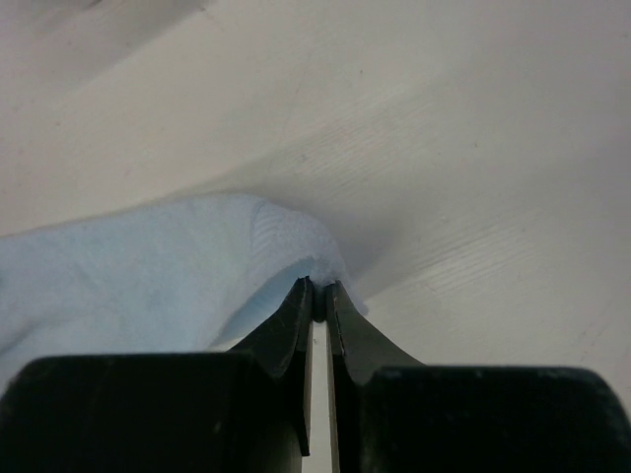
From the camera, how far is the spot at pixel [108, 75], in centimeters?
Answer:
30.5 cm
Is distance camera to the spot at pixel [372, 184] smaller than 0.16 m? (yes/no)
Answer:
no
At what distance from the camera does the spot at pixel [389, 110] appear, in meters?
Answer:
0.280 m
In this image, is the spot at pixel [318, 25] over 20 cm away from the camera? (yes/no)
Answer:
yes
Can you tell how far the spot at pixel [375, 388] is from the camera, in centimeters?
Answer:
3.8 cm
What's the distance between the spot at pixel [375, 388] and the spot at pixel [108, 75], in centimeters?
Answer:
35.1 cm
